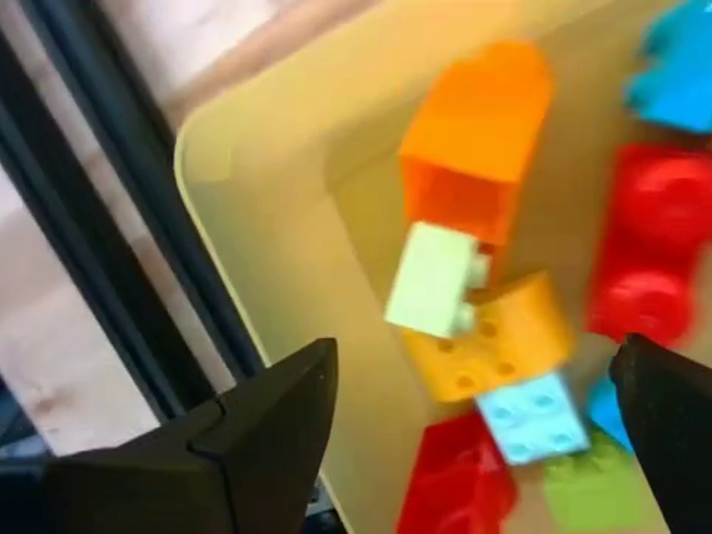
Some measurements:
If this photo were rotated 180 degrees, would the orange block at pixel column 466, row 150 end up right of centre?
no
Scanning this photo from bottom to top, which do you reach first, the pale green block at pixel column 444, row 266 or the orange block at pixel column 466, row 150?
the pale green block
